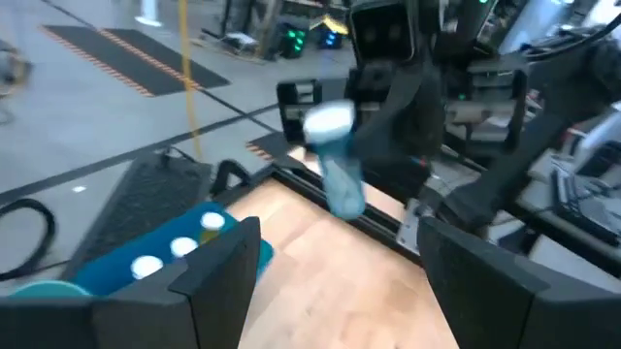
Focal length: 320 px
Input: Please find the distance between the bottle at x=331, y=116 and the gripper's fingertips.
a: 2.5 cm b: 8.2 cm c: 4.5 cm d: 1.4 cm
Output: b
